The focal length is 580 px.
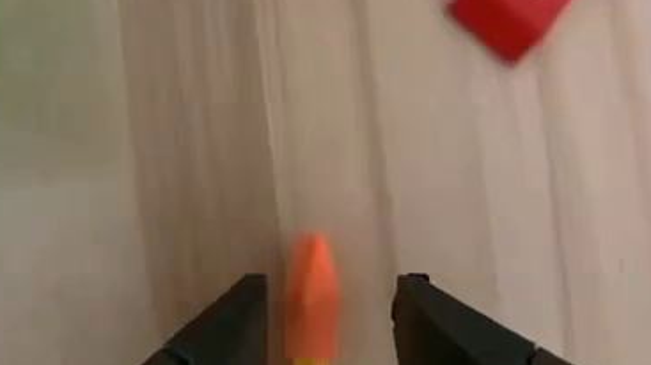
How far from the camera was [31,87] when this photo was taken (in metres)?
0.116

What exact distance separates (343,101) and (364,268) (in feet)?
0.123

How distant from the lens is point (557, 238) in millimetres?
138

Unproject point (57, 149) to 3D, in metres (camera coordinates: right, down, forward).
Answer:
(-0.056, -0.007, 0.117)

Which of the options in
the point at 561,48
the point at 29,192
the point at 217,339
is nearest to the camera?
the point at 217,339

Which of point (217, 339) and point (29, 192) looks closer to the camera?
point (217, 339)

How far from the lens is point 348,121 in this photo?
13.0cm

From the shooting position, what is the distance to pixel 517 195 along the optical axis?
13.6 cm

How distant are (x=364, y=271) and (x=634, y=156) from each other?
0.072 m

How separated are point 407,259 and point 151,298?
0.186 feet

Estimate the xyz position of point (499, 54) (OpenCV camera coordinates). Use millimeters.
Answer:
(40, -30, 136)

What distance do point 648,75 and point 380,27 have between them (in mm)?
68

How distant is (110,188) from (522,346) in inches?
3.34

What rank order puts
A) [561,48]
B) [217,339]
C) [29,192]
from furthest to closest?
[561,48]
[29,192]
[217,339]

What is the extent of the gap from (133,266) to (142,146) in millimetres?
26

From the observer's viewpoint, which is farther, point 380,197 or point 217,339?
point 380,197

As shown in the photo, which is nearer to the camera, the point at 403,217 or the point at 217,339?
the point at 217,339

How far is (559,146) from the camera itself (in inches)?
5.49

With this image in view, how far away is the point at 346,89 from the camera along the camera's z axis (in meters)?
0.131

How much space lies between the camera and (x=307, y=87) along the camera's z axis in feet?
0.423

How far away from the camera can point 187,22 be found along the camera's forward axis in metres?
0.124

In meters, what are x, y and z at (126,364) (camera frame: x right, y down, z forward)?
(-0.042, 0.038, 0.116)

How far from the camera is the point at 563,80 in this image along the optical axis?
0.141 meters
